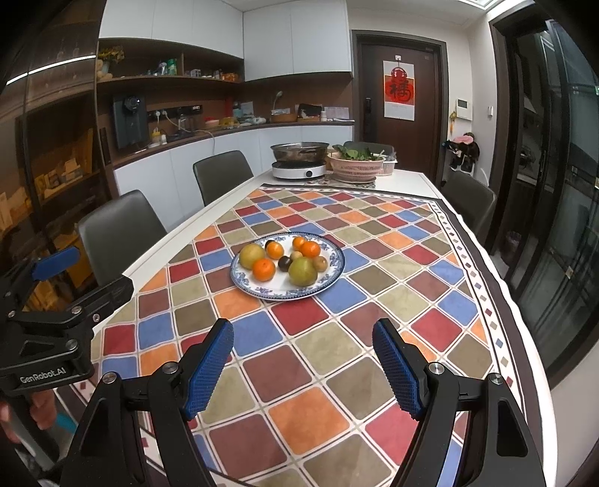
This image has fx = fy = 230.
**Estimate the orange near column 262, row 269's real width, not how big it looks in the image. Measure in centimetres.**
Best guess: 4.0 centimetres.

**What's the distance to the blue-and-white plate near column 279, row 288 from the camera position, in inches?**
15.3 inches or so.

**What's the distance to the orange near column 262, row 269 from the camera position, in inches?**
It's about 15.4 inches away.

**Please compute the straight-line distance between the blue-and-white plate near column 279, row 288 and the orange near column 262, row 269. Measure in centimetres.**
My estimate is 4.3 centimetres.

